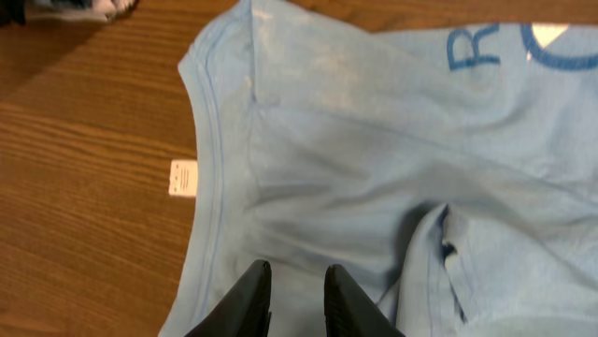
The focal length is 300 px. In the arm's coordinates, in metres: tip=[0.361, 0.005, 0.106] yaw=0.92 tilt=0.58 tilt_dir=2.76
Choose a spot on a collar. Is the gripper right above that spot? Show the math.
Collar: pixel (210, 140)
Spot straight below the gripper: (327, 236)
Gap right in the image ≈ -0.083 m
Gap up in the image ≈ 0.066 m
Image right, in the arm's axes = (cos(yaw), sin(yaw)) = (cos(0.92), sin(0.92)) = (0.606, 0.796)
Image up, in the arm's axes = (-sin(yaw), cos(yaw)) = (-0.796, 0.606)
Move = gap right × image right + gap up × image up = -0.083 × (0.606, 0.796) + 0.066 × (-0.796, 0.606) = (-0.103, -0.026) m
New position = tip + move = (0.361, 0.005) + (-0.103, -0.026) = (0.258, -0.021) m
Length of the move = √((-0.103)² + (-0.026)²) = 0.106 m
Lined up (within 0.02 m)? 0.106 ≥ 0.02, so no
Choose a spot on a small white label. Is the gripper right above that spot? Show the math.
Small white label: pixel (182, 178)
Spot straight below the gripper: (327, 236)
Gap right in the image ≈ -0.107 m
Gap up in the image ≈ 0.039 m
Image right, in the arm's axes = (cos(yaw), sin(yaw)) = (cos(0.92), sin(0.92)) = (0.606, 0.796)
Image up, in the arm's axes = (-sin(yaw), cos(yaw)) = (-0.796, 0.606)
Move = gap right × image right + gap up × image up = -0.107 × (0.606, 0.796) + 0.039 × (-0.796, 0.606) = (-0.096, -0.062) m
New position = tip + move = (0.361, 0.005) + (-0.096, -0.062) = (0.265, -0.057) m
Length of the move = √((-0.096)² + (-0.062)²) = 0.114 m
Lined up (within 0.02 m)? 0.114 ≥ 0.02, so no
